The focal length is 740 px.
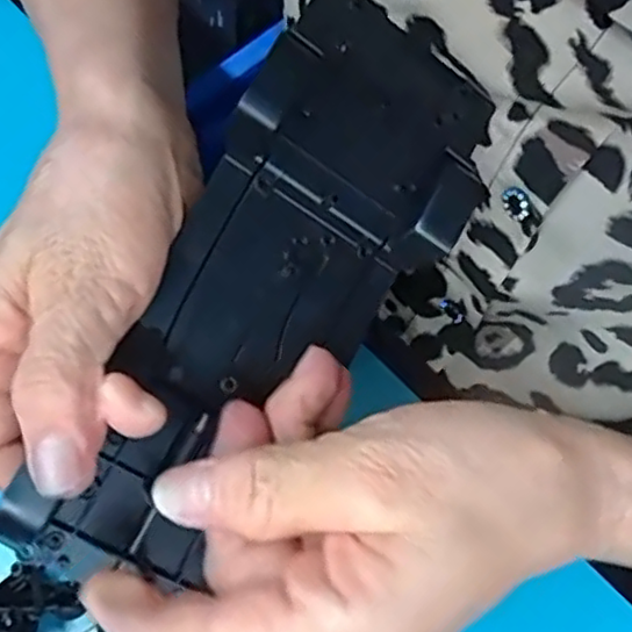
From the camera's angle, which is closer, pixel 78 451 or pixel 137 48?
pixel 78 451

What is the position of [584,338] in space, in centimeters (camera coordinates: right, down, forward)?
(10.3, 0.9, 28.8)

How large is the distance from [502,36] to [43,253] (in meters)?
0.15

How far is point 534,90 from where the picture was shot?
235 mm

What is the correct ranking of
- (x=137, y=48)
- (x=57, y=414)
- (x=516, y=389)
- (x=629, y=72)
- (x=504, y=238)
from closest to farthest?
1. (x=57, y=414)
2. (x=629, y=72)
3. (x=137, y=48)
4. (x=504, y=238)
5. (x=516, y=389)

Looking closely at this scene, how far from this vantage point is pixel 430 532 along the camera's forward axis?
0.17m

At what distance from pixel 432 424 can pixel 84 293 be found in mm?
96

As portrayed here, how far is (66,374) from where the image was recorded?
0.597ft

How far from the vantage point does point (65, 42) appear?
0.791 ft

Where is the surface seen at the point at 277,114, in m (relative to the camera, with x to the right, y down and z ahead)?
(-0.011, -0.058, 0.217)

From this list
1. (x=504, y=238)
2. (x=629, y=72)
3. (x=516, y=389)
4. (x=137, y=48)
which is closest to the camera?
(x=629, y=72)

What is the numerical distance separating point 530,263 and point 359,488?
0.13 metres

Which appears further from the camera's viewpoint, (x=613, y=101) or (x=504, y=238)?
(x=504, y=238)

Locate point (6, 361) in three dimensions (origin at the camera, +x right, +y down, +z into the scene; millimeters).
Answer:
(-86, 13, 204)

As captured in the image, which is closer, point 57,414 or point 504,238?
point 57,414

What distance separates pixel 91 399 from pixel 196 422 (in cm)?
4.6

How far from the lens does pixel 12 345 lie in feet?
0.67

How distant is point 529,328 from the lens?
30.4cm

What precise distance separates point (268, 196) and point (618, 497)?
0.13 m

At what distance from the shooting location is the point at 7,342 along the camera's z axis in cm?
20.3

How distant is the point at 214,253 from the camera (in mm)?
226

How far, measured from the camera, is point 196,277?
0.22m

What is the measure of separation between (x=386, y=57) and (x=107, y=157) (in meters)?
0.10
